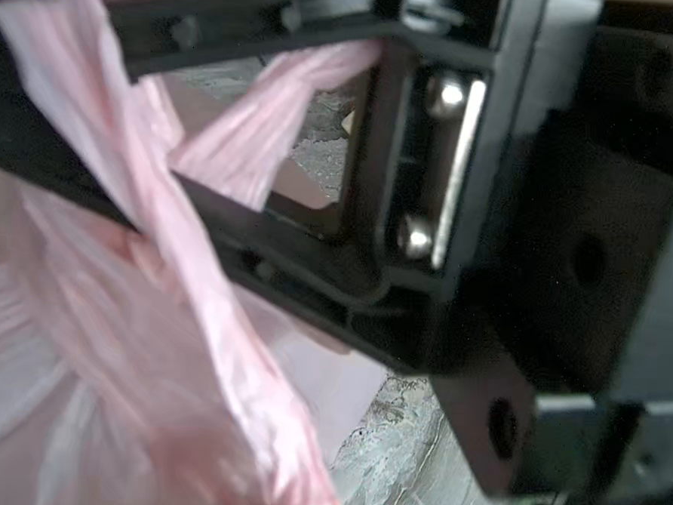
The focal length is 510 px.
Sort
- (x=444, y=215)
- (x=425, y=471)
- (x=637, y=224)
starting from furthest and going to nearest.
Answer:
(x=425, y=471) → (x=444, y=215) → (x=637, y=224)

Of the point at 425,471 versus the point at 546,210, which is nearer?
the point at 546,210

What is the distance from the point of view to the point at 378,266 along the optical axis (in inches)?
3.29

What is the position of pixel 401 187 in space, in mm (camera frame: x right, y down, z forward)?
(11, -10, 83)

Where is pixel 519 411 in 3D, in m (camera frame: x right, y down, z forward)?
(0.024, 0.020, 0.064)

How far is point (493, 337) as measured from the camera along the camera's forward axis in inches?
2.80

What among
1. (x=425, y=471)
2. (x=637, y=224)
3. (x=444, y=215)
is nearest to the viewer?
(x=637, y=224)

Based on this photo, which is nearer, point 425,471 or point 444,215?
point 444,215

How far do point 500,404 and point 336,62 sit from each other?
5.5 centimetres

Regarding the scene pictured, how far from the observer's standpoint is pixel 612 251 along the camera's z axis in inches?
2.29

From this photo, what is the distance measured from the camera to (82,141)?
0.259 feet

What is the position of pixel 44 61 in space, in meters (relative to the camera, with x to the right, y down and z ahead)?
(-0.038, -0.024, 0.076)

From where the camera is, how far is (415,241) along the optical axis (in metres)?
0.079

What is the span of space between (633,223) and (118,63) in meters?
0.071

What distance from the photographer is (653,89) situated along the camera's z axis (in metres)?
0.060

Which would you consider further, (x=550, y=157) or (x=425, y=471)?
(x=425, y=471)

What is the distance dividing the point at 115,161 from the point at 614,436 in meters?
0.078

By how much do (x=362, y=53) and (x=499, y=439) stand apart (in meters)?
0.058

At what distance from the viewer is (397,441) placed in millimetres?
400

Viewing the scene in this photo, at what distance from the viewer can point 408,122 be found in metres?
0.078

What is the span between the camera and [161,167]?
0.265ft
